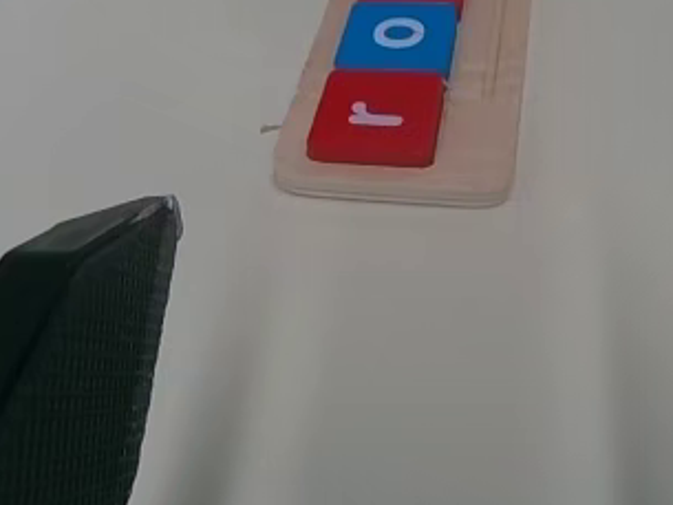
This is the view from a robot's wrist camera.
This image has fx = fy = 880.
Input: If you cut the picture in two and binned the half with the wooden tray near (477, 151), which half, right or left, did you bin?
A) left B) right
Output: B
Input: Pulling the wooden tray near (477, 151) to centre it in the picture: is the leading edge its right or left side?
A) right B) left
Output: B
